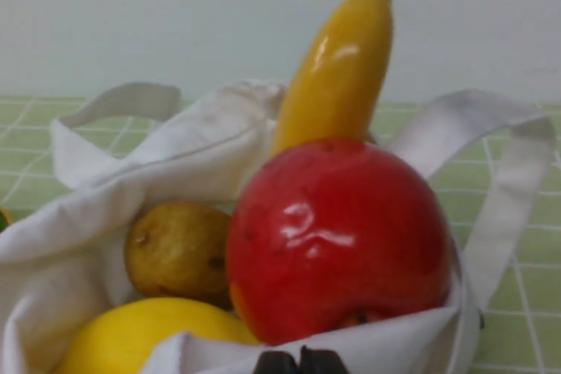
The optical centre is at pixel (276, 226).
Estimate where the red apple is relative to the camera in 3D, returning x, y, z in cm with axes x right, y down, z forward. [2.0, 0.6, 20.7]
